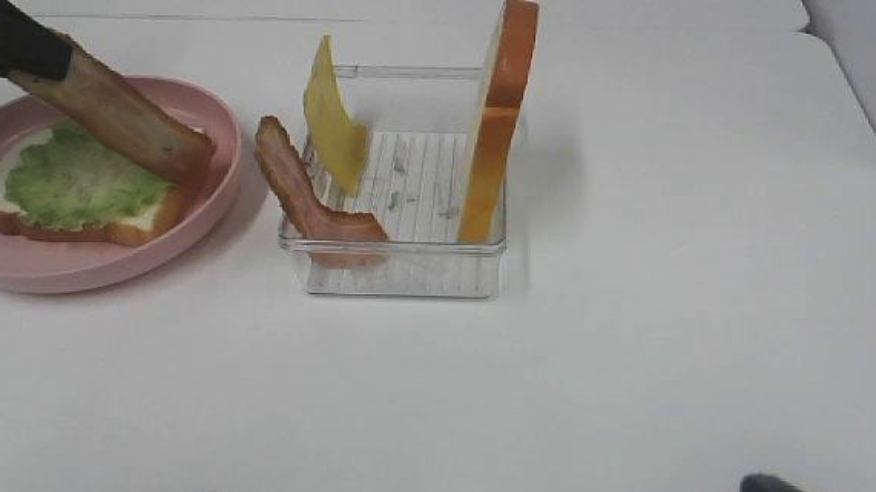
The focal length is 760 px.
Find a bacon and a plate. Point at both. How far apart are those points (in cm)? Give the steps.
Bacon: at (94, 95), depth: about 45.7 cm
Plate: at (19, 264), depth: about 48.7 cm
Offset across the image: about 11.5 cm
Depth offset = 48.7 - 45.7 = 3.0 cm
Straight-line distance = sqrt(offset across the image^2 + depth offset^2) = sqrt(11.5^2 + 3.0^2) = 11.9 cm
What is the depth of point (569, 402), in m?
0.42
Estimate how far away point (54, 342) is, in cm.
45.3
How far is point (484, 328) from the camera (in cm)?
46.0
